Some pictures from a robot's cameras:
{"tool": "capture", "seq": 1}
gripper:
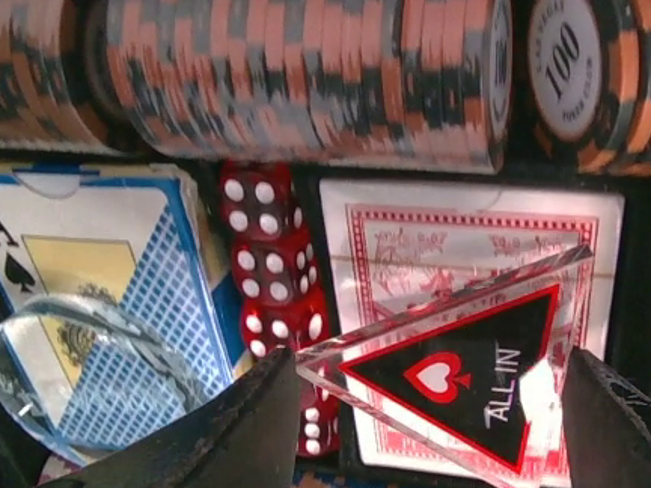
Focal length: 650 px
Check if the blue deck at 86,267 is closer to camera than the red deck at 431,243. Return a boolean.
false
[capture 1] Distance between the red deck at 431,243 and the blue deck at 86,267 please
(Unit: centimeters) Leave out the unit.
9.1
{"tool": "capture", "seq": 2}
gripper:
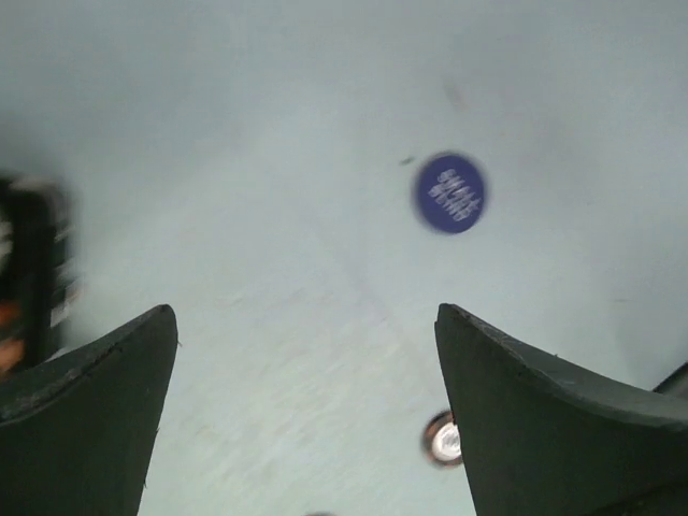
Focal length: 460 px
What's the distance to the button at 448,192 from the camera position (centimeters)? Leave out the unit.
28.9
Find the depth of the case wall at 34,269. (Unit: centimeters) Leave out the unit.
19.5
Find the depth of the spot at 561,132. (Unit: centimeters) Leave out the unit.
30.7
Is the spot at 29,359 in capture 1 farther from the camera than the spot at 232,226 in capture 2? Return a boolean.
false
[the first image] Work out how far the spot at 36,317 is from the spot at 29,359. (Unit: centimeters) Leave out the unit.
1.7
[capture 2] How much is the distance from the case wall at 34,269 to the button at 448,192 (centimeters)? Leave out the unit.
22.7
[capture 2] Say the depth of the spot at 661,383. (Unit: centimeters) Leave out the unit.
36.3
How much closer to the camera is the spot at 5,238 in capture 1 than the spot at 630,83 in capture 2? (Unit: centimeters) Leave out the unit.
13.3
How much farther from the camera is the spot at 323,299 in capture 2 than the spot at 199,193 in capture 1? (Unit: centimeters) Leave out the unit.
11.6
